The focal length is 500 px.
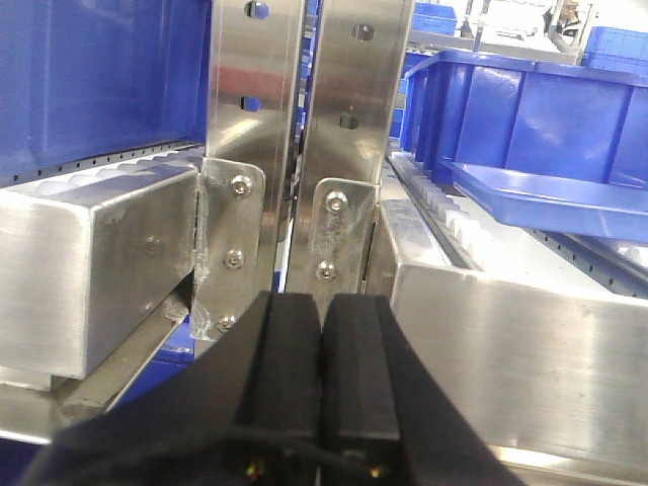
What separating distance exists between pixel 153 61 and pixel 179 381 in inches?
18.28

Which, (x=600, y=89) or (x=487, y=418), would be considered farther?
(x=600, y=89)

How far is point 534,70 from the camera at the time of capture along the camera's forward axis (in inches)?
25.38

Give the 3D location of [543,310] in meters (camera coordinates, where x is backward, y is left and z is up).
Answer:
(-0.179, -0.082, -0.032)

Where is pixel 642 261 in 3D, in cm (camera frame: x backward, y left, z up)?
(-51.3, -33.7, -4.2)

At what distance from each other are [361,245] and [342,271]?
2.1 cm

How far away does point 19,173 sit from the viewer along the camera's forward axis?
325 mm

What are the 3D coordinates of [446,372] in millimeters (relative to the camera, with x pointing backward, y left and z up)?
(-184, -49, -56)

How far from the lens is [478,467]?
0.200ft

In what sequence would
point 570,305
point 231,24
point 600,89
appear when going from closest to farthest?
point 570,305 < point 231,24 < point 600,89

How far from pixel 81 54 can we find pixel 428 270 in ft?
1.000

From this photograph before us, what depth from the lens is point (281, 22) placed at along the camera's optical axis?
0.266 metres

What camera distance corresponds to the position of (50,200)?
182 millimetres

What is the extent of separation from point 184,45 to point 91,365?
437mm

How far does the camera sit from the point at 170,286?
0.297 meters

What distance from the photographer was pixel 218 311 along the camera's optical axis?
32.9 centimetres

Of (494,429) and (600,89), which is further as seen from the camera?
(600,89)

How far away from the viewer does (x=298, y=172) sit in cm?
29.1

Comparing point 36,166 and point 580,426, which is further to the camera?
point 36,166

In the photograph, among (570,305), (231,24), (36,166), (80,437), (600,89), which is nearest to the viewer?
(80,437)

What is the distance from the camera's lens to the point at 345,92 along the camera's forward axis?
282 millimetres

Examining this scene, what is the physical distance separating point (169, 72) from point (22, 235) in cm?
38.2

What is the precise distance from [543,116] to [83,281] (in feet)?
2.099
